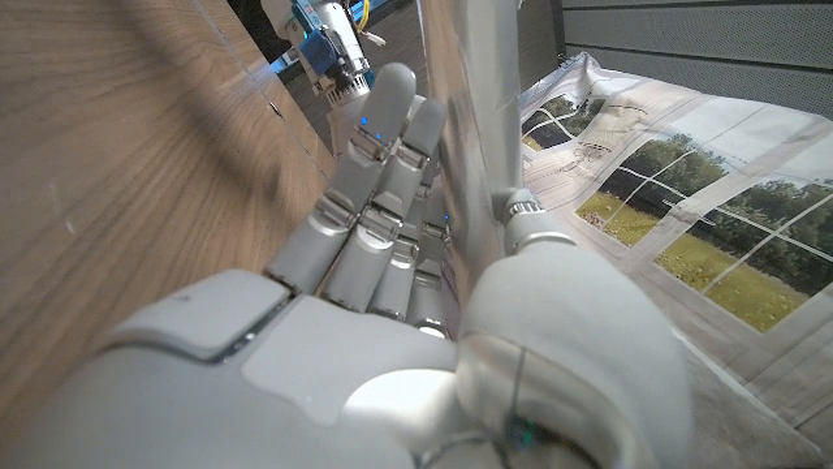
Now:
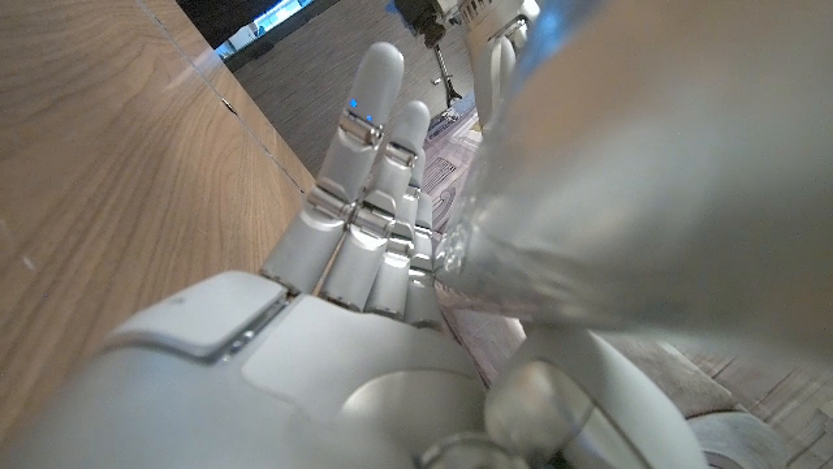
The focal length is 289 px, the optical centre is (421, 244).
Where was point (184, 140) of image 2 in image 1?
[230, 134]
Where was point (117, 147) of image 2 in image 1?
[168, 133]
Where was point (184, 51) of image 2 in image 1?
[239, 58]
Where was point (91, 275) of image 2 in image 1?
[127, 246]
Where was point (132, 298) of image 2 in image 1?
[162, 273]
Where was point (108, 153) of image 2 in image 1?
[159, 137]
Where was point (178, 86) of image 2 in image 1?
[231, 87]
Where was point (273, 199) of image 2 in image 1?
[310, 198]
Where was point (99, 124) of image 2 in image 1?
[154, 111]
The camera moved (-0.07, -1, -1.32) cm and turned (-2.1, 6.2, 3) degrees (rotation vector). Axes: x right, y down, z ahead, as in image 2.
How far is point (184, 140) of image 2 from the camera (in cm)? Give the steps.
Match in image 1: (230, 134)
Lens distortion: small
With the camera's turn undone = (230, 134) rotated by (2.1, -6.2, -3) degrees = (171, 124)
Disparity in y = 124 - 140 = -16 px
Pixels from centre = 124 - 244 = -120 px
Depth = (focal length · move down - pixels from centre · move ahead) / disparity = (289 · (-1) - (-120) · (-1.32)) / (-16) = (-289 - 158.4) / (-16) = -447.4 / (-16) = 28.0 cm
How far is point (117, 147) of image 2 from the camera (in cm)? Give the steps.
Match in image 1: (168, 133)
Lens distortion: small, but non-square pixels can throw off triangulation
Depth by eye ≈ 20.0 cm
